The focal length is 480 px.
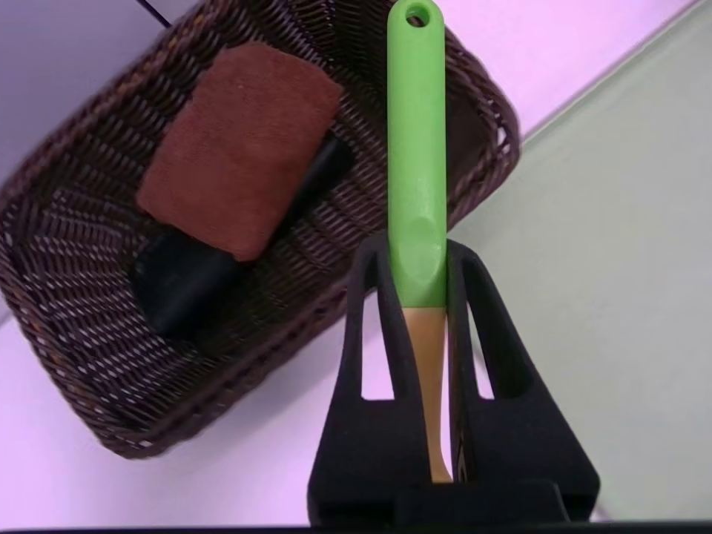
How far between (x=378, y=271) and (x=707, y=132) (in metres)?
0.306

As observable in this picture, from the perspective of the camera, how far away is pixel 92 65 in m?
0.293

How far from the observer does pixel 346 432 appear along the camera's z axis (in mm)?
76

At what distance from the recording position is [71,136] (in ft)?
0.987

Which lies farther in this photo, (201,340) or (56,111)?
(201,340)

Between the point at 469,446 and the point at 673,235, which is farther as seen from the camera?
the point at 673,235

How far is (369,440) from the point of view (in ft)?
0.245

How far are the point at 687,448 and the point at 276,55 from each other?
0.343m

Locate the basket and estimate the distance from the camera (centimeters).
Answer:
(94, 386), 29.0 centimeters

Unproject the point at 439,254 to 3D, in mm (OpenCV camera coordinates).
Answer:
(21, -3, 122)

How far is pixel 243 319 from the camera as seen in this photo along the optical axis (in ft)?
1.207

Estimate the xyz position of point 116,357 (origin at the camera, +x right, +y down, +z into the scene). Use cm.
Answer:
(-15.5, 5.9, 31.8)

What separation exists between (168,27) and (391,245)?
0.828ft

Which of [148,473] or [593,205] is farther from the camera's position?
[148,473]

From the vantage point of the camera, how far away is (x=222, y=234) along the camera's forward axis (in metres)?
0.280

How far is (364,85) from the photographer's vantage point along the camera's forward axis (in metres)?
0.364

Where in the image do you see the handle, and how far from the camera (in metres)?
(415, 112), 0.121 metres

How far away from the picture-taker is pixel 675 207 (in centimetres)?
30.3

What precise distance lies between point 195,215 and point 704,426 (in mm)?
336
